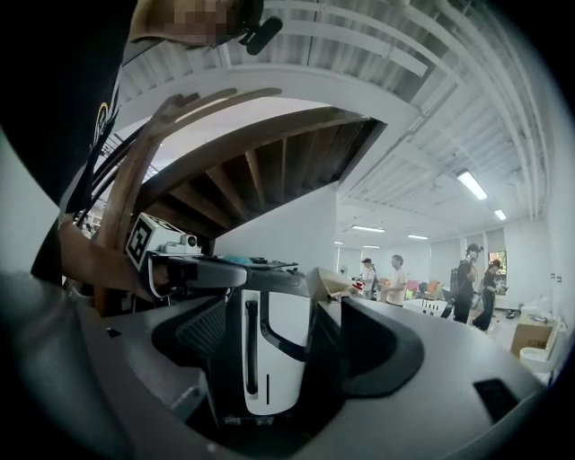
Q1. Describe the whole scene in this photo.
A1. A wide fisheye view shows a gripper with black fingers in front of a bright room with white walls and a white ceiling with strip lights. A dark wooden structure with slanted beams is overhead, and an arm reaches in on the left near a white device with a black-and-white square marker. Several people are standing in the background on the right, near a cardboard box.

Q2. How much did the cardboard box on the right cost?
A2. The photo can't show that.

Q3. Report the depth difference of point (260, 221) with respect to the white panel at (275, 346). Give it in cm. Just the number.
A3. 141

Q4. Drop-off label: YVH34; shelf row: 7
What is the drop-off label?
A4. YVH34

